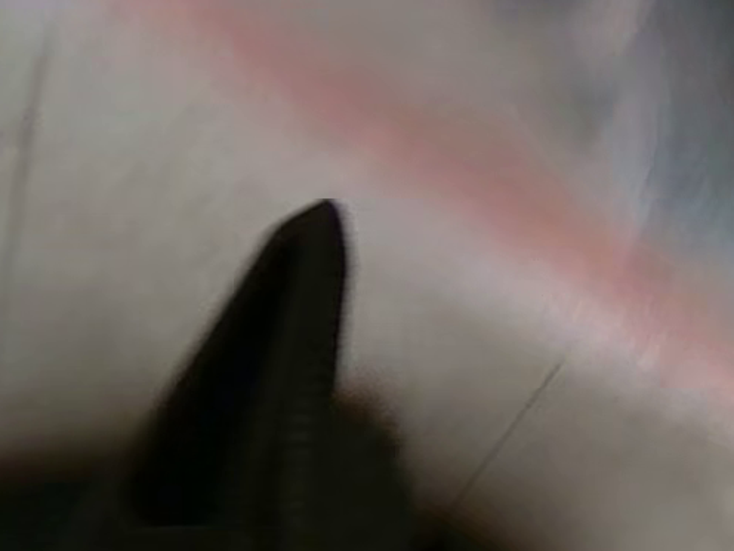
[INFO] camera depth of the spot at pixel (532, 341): 551 mm.
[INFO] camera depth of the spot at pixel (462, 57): 426 mm.
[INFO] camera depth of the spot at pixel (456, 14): 413 mm.
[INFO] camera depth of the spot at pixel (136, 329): 556 mm.
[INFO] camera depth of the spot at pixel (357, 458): 542 mm.
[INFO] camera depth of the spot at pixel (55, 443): 624 mm.
